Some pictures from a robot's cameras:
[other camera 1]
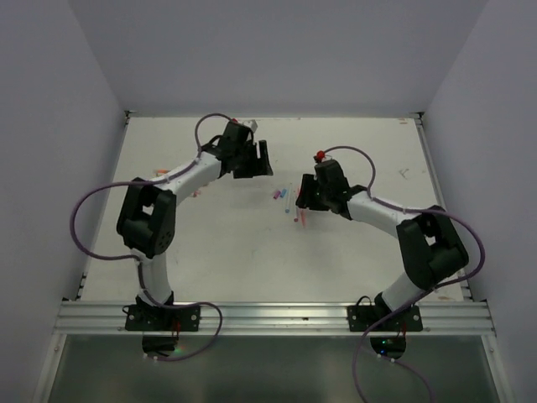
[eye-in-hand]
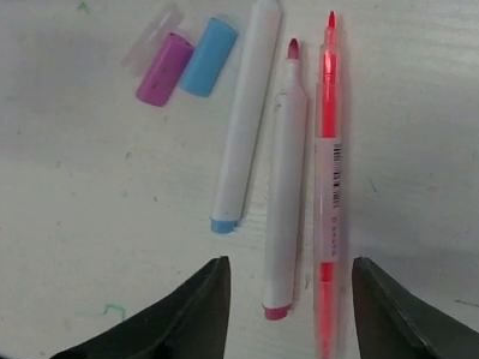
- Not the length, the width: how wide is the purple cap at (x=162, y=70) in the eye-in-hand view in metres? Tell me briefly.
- Around 0.012 metres across.
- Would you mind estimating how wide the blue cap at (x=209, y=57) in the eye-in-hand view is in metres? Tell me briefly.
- It's about 0.013 metres across.
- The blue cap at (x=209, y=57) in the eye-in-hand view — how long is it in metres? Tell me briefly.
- It's about 0.031 metres long.
